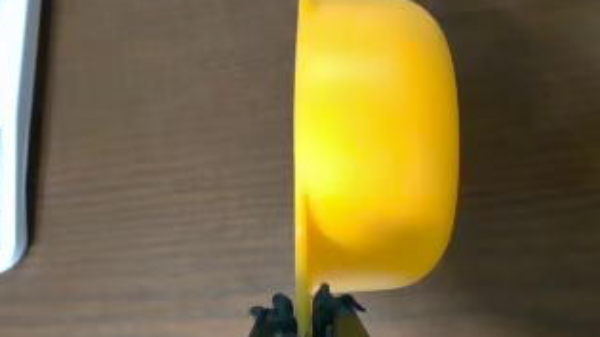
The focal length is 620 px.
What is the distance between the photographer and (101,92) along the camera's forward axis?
27.7 centimetres

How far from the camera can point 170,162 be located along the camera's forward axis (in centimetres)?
26.3

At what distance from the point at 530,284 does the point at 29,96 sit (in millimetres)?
220

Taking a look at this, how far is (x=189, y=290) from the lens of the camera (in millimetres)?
247

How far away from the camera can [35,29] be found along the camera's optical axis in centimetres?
27.8

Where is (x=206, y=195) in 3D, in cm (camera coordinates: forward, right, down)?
(25.7, -3.9, 1.1)

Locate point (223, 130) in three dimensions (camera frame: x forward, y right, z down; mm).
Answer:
(264, -33, -17)

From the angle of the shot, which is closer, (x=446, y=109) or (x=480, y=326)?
(x=446, y=109)

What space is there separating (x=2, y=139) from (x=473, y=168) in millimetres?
193

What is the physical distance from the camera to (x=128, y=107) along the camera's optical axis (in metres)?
0.273

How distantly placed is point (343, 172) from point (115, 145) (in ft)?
0.616

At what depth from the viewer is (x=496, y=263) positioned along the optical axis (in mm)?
233

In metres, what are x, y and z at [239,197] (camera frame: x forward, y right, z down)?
(0.255, -0.025, 0.011)

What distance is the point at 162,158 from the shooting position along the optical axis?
0.264 m

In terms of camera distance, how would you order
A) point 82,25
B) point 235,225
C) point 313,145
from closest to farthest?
point 313,145
point 235,225
point 82,25

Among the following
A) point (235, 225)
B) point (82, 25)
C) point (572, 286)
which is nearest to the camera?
point (572, 286)

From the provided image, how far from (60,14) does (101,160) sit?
0.081 m

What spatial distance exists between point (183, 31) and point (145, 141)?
0.055 m

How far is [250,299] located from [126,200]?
6.8 cm

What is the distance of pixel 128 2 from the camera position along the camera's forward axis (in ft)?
0.948

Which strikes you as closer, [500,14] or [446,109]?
[446,109]

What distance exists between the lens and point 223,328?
24.1cm

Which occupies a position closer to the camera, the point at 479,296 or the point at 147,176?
the point at 479,296
